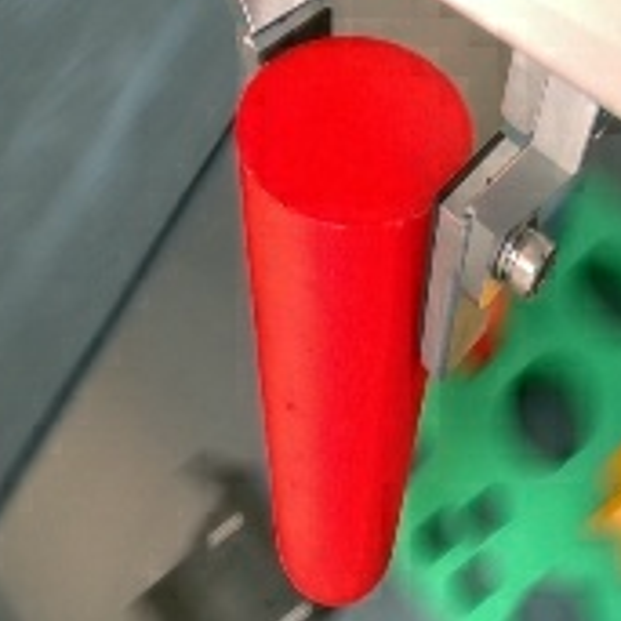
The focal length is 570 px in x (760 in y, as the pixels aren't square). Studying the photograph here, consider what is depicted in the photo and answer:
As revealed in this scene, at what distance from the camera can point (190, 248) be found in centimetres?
52.2

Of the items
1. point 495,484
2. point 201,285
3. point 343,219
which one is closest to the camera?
point 343,219

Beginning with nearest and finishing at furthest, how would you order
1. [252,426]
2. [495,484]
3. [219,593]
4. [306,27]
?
[306,27]
[495,484]
[219,593]
[252,426]

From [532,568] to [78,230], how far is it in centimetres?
41.7

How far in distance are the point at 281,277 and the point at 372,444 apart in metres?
0.050

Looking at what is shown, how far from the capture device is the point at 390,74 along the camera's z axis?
5.25 inches

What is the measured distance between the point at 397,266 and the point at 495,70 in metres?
0.395

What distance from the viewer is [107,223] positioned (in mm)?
514

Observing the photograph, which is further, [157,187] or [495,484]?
[157,187]

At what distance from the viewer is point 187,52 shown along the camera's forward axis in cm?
51.1

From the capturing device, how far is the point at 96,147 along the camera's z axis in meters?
0.503

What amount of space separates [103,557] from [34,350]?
0.151 meters

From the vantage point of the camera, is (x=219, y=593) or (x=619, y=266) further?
(x=219, y=593)

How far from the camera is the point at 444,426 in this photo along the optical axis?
36.9 cm

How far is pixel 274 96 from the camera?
0.131m

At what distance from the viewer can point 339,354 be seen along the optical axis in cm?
13.1

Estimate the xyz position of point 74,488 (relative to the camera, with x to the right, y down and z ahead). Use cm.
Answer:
(-21.1, 12.0, 51.0)

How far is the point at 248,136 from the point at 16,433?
0.485m

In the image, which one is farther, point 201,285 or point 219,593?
point 201,285

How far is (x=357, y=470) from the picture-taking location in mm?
160

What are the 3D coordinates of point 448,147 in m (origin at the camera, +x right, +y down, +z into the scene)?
(0.029, -0.026, 0.121)

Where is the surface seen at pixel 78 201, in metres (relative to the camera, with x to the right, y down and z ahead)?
(-0.200, -0.070, 0.506)

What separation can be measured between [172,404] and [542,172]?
1.412ft
